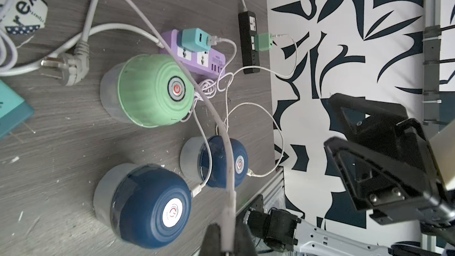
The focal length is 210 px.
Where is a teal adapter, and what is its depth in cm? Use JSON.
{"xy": [193, 40], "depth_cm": 34.2}
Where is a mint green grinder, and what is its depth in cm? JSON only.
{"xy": [147, 93], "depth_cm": 23.4}
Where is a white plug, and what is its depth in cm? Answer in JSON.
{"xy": [69, 68], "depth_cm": 23.5}
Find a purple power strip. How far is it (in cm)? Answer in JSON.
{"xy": [202, 63], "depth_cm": 42.2}
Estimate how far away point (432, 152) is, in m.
0.20
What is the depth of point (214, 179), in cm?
36.6
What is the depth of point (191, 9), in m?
0.44
